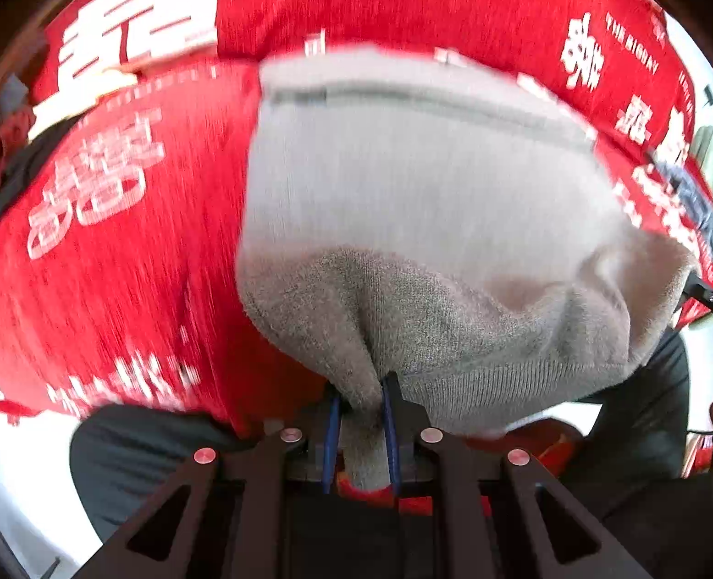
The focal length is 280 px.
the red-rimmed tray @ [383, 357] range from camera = Red-rimmed tray not visible
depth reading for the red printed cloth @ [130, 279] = 14 cm
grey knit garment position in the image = [419, 188]
